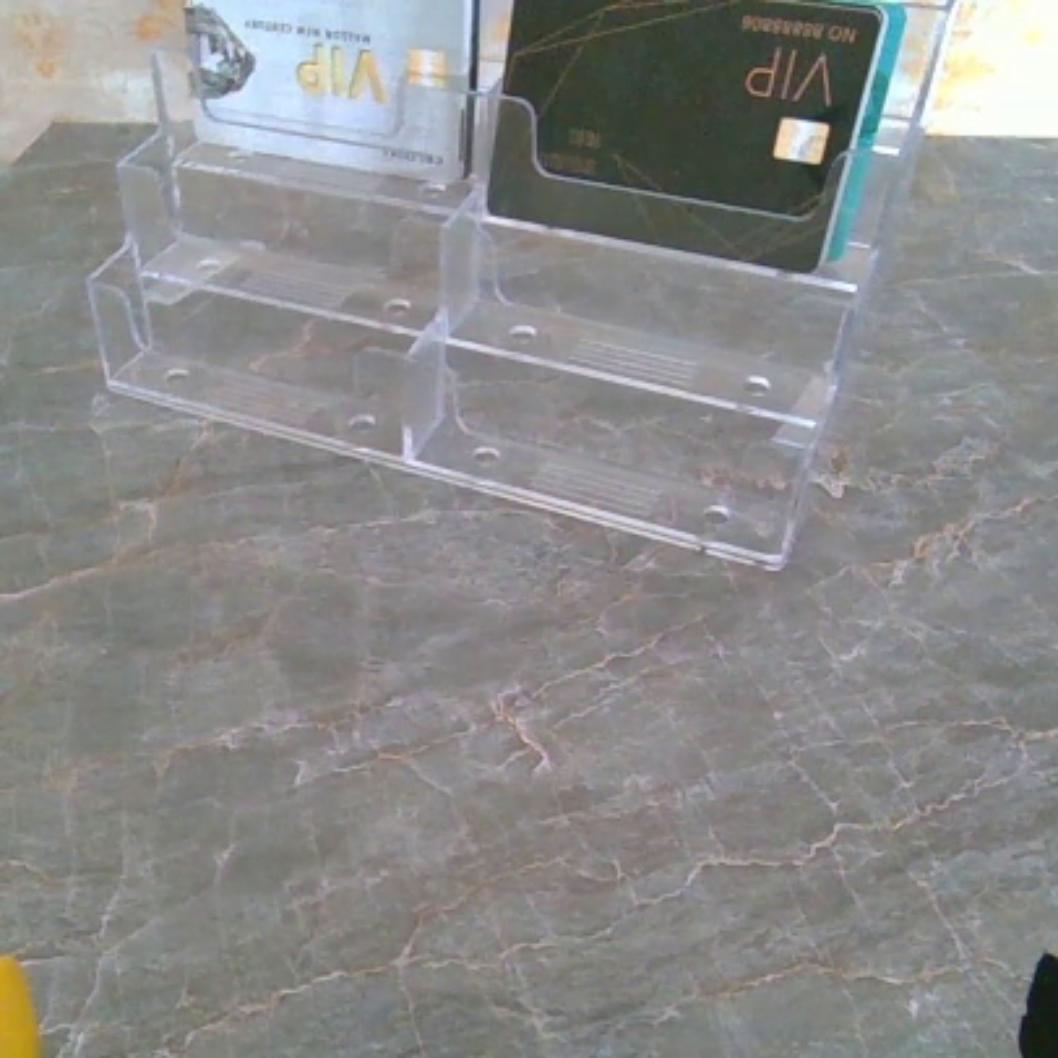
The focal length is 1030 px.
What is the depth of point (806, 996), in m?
0.173
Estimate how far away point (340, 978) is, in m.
0.177
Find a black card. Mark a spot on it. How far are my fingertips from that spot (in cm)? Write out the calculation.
Where the fingertips would meet: at (516, 1007), depth ≈ 9.4 cm
Black card: at (715, 105), depth ≈ 23.1 cm
Ahead = object depth - fingertip depth = 23.1 - 9.4 = 13.7 cm
Right of the fingertips ≈ 4.7 cm
Down from the fingertips ≈ -15.3 cm
Straight-line distance = sqrt(ahead^2 + right^2 + down^2) = sqrt(13.7^2 + 4.7^2 + (-15.3)^2) = 21.1 cm
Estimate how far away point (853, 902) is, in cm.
18.4
